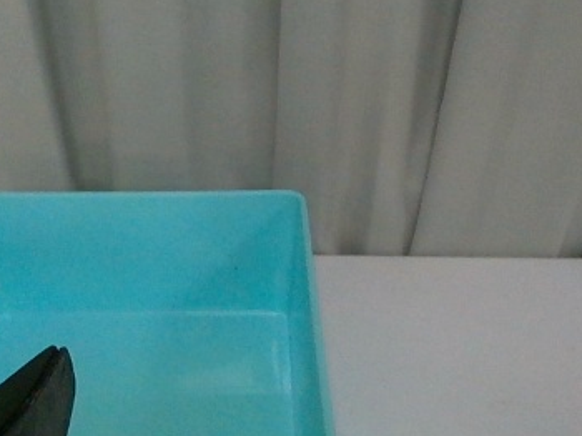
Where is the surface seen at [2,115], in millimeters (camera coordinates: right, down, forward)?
(-212, -75, 478)

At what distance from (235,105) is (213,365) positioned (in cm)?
18.9

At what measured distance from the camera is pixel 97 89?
490 millimetres

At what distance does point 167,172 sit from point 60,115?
0.090m

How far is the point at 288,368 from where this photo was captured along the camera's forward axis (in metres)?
0.451

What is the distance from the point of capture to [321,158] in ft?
1.694

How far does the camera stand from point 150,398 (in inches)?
16.77

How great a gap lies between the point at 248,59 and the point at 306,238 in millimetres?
150

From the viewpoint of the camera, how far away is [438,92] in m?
0.494

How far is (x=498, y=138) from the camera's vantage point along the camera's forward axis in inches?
19.64

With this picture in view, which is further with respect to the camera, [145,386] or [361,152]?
[361,152]

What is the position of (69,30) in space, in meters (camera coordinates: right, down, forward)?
(-0.159, -0.134, 0.469)

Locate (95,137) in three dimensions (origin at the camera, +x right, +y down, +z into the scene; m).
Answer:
(-0.152, -0.063, 0.512)

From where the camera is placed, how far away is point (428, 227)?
1.820ft

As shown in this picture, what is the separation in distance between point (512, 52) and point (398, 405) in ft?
0.822

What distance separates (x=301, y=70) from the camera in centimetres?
47.1

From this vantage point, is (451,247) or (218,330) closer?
(218,330)

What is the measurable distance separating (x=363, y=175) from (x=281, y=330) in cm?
13.9

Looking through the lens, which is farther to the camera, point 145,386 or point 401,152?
point 401,152

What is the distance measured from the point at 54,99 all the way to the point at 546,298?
409 mm

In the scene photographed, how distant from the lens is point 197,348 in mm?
466
